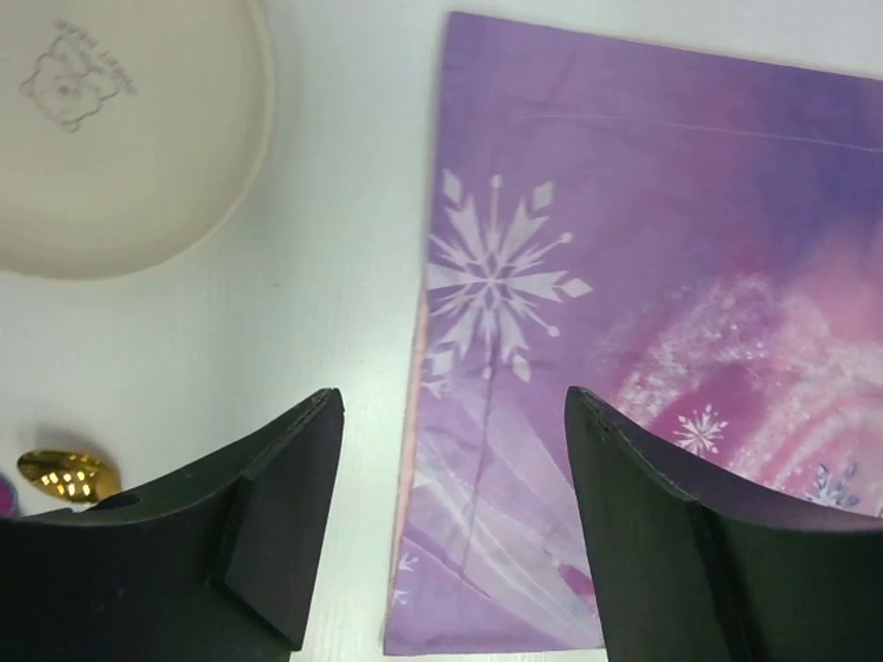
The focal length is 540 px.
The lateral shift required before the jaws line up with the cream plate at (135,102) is 163 mm left.
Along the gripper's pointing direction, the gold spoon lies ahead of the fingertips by 48 mm.
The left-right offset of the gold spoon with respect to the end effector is 216 mm left.
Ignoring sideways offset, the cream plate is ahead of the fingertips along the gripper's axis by 183 mm.
